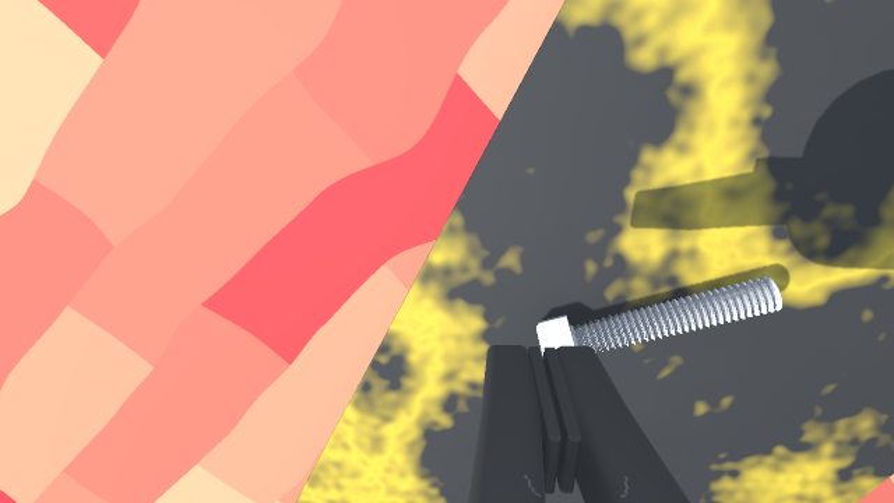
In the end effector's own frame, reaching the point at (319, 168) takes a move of 6 cm to the left, 2 cm up and 8 cm forward.
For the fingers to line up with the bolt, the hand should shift 5 cm to the right.
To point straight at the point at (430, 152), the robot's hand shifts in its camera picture up.
